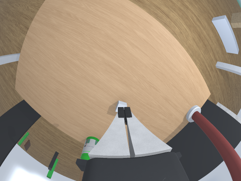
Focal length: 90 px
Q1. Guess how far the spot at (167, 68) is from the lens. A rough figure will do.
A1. 0.29 meters.

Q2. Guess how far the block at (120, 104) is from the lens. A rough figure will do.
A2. 0.30 meters.

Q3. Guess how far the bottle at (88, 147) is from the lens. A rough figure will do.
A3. 0.32 meters.

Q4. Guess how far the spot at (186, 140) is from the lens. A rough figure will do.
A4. 0.44 meters.

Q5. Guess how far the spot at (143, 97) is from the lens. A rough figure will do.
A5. 0.32 meters.

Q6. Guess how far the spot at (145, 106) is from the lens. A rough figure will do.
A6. 0.33 meters.

